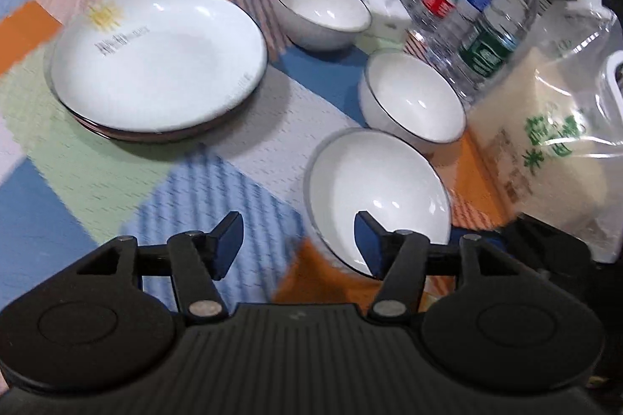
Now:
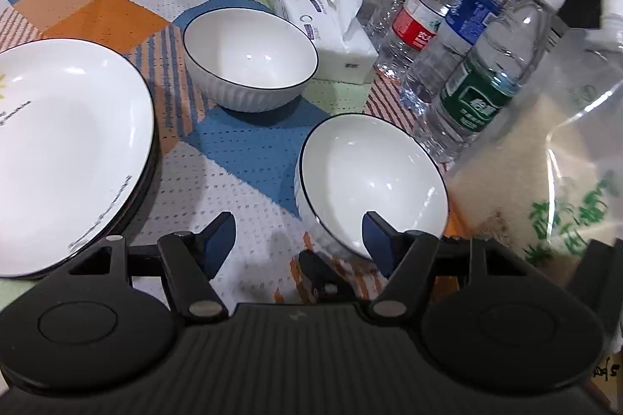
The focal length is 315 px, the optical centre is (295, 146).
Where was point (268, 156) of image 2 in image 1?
[334, 81]
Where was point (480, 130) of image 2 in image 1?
[488, 77]
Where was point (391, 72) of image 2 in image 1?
[420, 36]
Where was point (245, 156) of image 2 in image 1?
[318, 80]
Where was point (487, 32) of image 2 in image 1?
[492, 3]
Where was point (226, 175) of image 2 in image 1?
[305, 90]
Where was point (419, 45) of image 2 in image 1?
[442, 14]
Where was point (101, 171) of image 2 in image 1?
[219, 75]
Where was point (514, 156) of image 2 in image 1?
[513, 89]
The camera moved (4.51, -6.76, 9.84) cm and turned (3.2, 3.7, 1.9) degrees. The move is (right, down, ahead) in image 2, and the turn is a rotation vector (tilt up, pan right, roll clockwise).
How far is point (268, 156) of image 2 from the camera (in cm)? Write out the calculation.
In image 1: (334, 81)
Lens distortion: small
With the camera's turn undone = (334, 81) rotated by (-3.2, -3.7, -1.9) degrees = (311, 99)
Parallax in y = 99 - 156 = -57 px
Pixels from centre = 99 - 146 = -47 px
Depth = (focal length * move down - pixels from centre * move ahead) / parallax = (315 * (-6.76) - (-47) * 9.84) / (-57) = (-2129.4 - (-462.48)) / (-57) = -1666.92 / (-57) = 29.2 cm
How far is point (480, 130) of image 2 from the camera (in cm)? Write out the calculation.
In image 1: (488, 77)
Lens distortion: too large to triangulate
Depth: about 29.2 cm
